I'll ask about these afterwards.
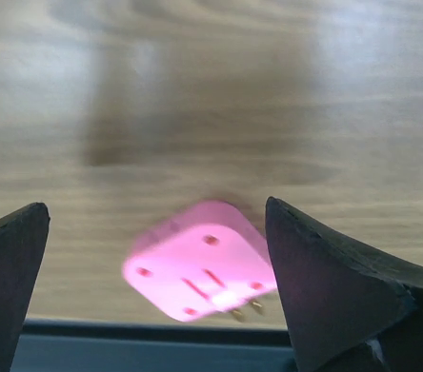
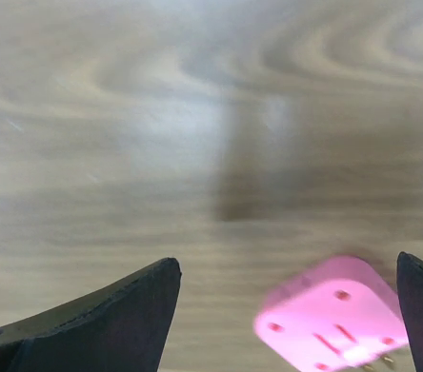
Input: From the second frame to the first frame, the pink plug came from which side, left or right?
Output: Right.
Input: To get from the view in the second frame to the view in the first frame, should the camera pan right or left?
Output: Right.
